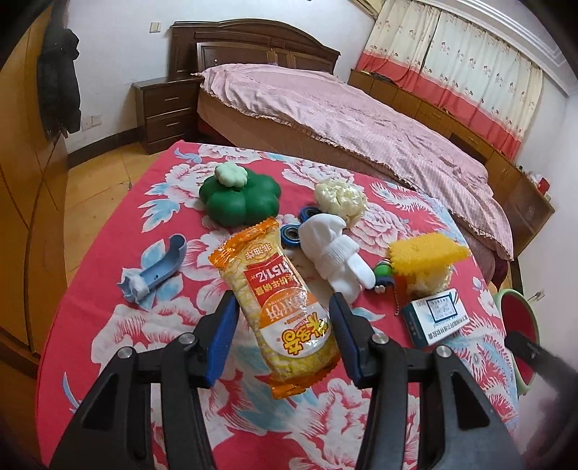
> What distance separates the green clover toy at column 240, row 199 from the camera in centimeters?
About 22.5 cm.
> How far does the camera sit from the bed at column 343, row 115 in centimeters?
About 88.3 cm.
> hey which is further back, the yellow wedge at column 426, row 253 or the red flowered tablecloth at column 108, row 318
The yellow wedge.
